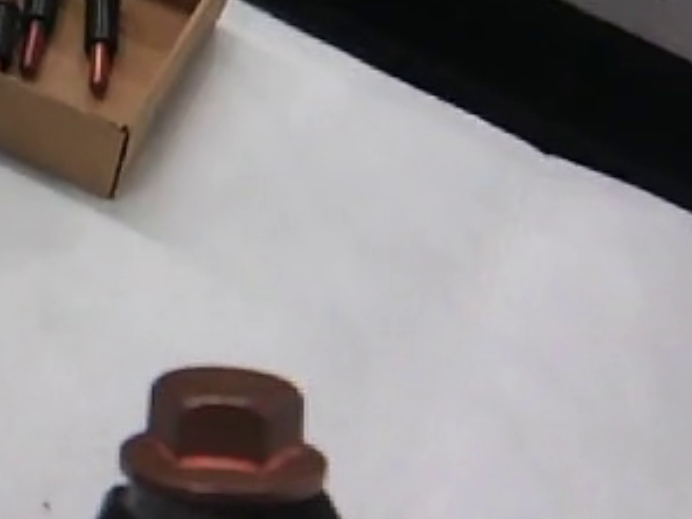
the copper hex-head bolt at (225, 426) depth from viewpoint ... 4.1 inches.
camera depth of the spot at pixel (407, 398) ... 20.9 inches.
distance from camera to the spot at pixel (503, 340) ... 22.4 inches.
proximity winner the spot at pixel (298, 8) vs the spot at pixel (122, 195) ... The spot at pixel (122, 195).
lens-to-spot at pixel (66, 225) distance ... 20.5 inches.
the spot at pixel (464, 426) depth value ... 21.0 inches.
